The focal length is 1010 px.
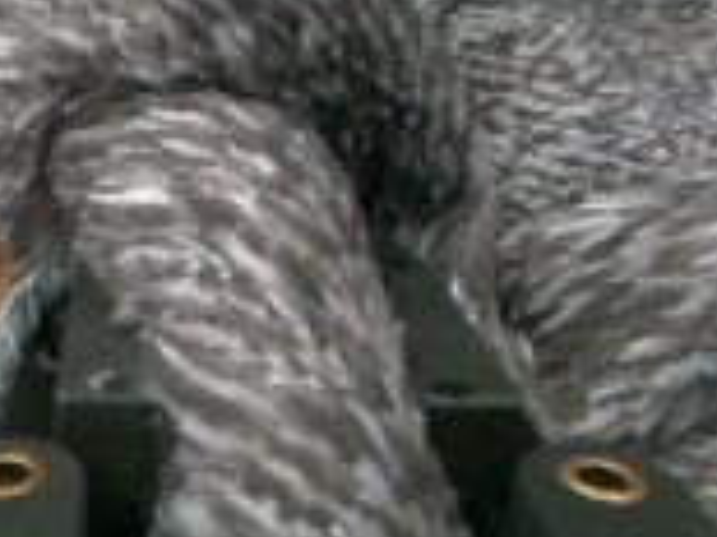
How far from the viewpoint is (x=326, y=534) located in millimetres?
68

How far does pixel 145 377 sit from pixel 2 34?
36mm

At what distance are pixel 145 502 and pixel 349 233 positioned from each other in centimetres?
2.9

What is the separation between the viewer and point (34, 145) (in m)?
0.090

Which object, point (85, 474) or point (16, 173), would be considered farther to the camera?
point (16, 173)

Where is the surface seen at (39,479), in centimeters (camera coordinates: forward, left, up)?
(6.7, 2.2, -1.5)

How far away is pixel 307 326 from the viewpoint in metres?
0.077

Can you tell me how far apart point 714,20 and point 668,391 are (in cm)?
9.2

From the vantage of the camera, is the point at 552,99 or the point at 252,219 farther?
the point at 552,99

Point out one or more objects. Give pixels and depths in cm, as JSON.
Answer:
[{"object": "grey garment", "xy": [252, 219], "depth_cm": 8.2}]

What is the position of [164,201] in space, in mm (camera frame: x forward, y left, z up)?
(83, 16, 6)

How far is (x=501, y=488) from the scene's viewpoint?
0.081 m

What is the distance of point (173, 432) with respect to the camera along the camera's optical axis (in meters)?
0.073

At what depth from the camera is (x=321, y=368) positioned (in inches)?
2.96

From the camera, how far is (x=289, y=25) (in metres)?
0.091

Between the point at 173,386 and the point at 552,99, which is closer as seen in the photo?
the point at 173,386

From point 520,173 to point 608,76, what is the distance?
0.026m

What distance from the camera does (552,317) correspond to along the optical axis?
0.392ft
